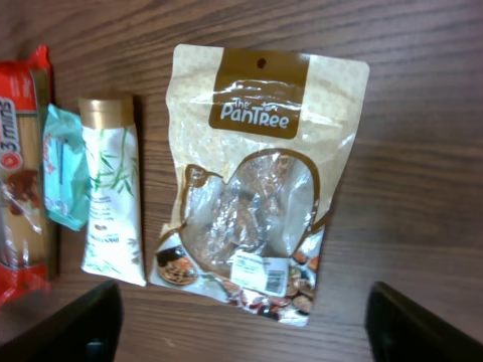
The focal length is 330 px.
If the red spaghetti packet at [9, 85] were moved to the other side of the gold cap at [106, 106], which way would it travel in the picture, left or right?
Answer:
right
Treating the picture as a map oriented with north at the top, which is further south: the small white label at [260, 273] or the red spaghetti packet at [9, 85]?
Answer:
the small white label
Suppose a robot drags the gold cap at [106, 106] a little to the left. Relative to the image, is that toward the centre or away from the centre?
Answer:
away from the centre
Would a person facing the camera see the red spaghetti packet at [9, 85] to the left of the brown PanTree pouch at [264, 105]?
Answer:
no
If someone viewed this photo upside down, would the small white label at [260, 273] look lower than the gold cap at [106, 106] to them?
Answer:
no
